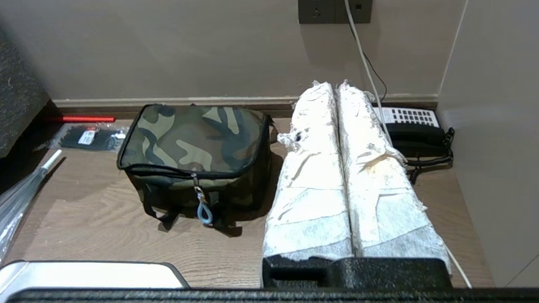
<question>Need depth of the camouflage bag located at (195, 141) from the camera.
a. 27.3 centimeters b. 46.1 centimeters c. 77.7 centimeters d. 16.2 centimeters</question>
<answer>c</answer>
<question>Looking at the picture, what's the actual width of the camouflage bag located at (195, 141)?
a. 68.4 centimeters b. 40.8 centimeters c. 114.5 centimeters d. 24.3 centimeters</question>
<answer>d</answer>
<question>How long would the camouflage bag located at (195, 141) be if I held it up to a ruler?
a. 34.5 centimeters b. 59.8 centimeters c. 19.9 centimeters</question>
<answer>a</answer>
